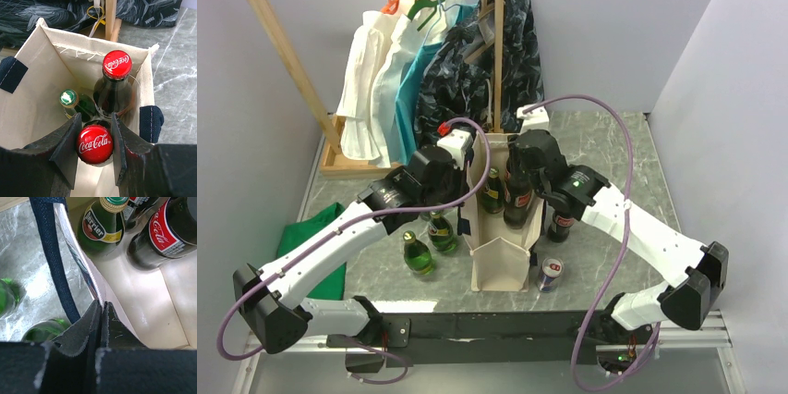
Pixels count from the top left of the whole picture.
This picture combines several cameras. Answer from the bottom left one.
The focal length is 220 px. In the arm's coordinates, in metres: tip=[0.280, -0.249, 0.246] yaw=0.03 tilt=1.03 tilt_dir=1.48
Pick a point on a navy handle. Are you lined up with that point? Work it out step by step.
Navy handle: pixel (49, 228)
Spot straight below the gripper: (82, 307)
Gap right in the image ≈ -0.038 m
Gap up in the image ≈ 0.051 m
Image right, in the arm's axes = (cos(yaw), sin(yaw)) = (cos(0.03), sin(0.03)) = (1.000, 0.030)
Image up, in the arm's axes = (-sin(yaw), cos(yaw)) = (-0.030, 1.000)
Move = gap right × image right + gap up × image up = -0.038 × (1.000, 0.030) + 0.051 × (-0.030, 1.000) = (-0.040, 0.050) m
New position = tip + move = (0.280, -0.249) + (-0.040, 0.050) = (0.240, -0.199) m
Length of the move = √((-0.040)² + 0.050²) = 0.064 m
Lined up (within 0.02 m)? 0.064 ≥ 0.02, so no
